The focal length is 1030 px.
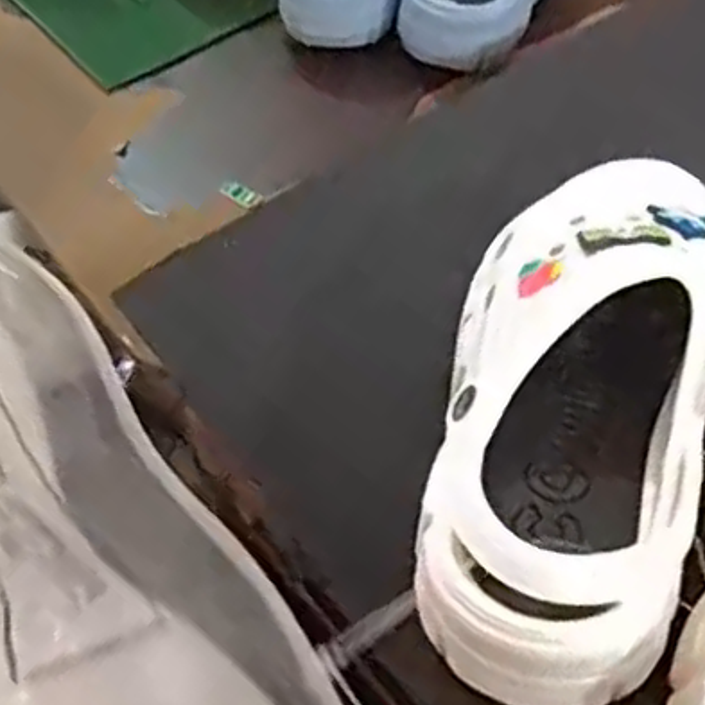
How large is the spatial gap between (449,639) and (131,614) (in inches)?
5.88

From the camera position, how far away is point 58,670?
26.1 centimetres

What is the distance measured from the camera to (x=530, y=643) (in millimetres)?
378

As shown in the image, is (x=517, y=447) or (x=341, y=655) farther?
(x=517, y=447)

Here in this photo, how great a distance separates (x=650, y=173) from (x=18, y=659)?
1.197 feet

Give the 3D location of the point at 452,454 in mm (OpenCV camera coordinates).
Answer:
(38, 38, 409)

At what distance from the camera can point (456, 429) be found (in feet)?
1.355

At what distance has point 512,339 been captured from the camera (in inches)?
16.64

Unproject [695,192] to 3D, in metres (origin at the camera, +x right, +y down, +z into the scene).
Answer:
(0.159, -0.075, 0.487)

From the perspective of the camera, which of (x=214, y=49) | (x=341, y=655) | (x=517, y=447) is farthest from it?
(x=214, y=49)

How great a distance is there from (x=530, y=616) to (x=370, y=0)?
55.1 cm

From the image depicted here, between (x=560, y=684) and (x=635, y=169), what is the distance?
241mm

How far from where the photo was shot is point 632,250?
0.427 meters

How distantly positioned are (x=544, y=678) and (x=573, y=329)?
0.414ft

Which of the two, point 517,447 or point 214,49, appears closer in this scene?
point 517,447

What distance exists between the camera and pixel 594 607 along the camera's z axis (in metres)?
0.375

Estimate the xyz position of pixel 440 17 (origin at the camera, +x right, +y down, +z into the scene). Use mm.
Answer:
(67, -252, 756)

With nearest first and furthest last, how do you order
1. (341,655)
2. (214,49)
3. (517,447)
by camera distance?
1. (341,655)
2. (517,447)
3. (214,49)

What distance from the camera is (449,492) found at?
1.318 ft

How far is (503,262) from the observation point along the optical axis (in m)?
0.470

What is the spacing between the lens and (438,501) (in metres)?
0.402

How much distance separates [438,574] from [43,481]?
5.93 inches
